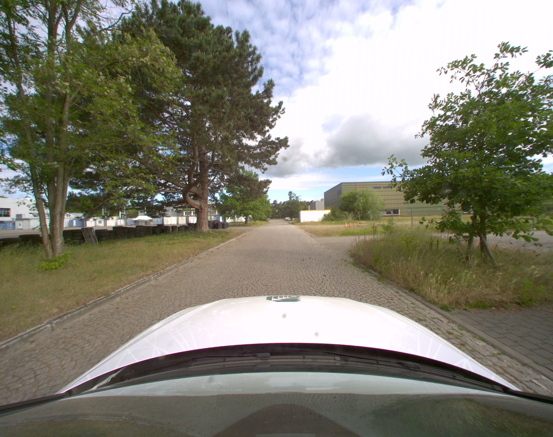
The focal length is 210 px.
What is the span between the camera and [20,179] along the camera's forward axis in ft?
19.6

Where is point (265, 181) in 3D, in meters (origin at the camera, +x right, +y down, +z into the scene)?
(-1.55, -3.76, 22.06)

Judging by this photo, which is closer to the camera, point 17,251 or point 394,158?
point 394,158

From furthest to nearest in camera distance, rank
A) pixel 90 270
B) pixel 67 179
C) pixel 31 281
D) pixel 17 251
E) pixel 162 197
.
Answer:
pixel 162 197 → pixel 17 251 → pixel 67 179 → pixel 90 270 → pixel 31 281

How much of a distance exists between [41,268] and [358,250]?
911 centimetres

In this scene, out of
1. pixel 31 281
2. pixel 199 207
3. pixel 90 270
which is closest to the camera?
pixel 31 281

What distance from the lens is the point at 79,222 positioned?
258 feet

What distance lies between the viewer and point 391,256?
6078mm

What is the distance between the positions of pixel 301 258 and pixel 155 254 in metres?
5.29

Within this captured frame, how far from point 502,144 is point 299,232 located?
16.0 meters

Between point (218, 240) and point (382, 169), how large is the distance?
10668 mm

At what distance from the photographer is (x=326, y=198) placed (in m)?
75.4

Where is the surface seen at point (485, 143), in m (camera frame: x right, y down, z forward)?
(4.57, -1.63, 4.62)

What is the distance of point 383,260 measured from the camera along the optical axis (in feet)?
19.9

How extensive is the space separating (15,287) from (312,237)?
13.6 m

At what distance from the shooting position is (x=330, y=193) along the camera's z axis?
6939cm

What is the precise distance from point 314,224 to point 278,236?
21.4 m

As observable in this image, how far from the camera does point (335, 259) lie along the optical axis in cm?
732

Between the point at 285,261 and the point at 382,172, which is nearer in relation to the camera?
the point at 382,172

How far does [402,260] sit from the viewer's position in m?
5.32

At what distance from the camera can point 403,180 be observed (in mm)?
5725

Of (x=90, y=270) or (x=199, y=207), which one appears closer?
(x=90, y=270)

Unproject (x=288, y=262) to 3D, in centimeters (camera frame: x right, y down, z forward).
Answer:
(28, 153, 713)
